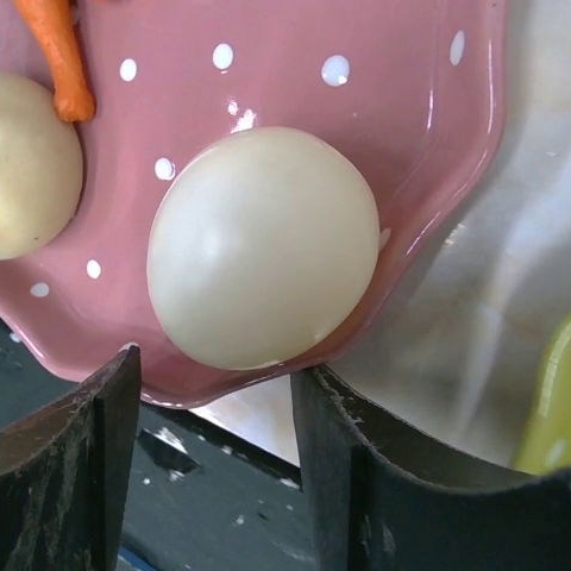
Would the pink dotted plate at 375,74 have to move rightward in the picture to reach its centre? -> No.
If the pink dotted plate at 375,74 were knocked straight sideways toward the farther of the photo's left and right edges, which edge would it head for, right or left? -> Left.
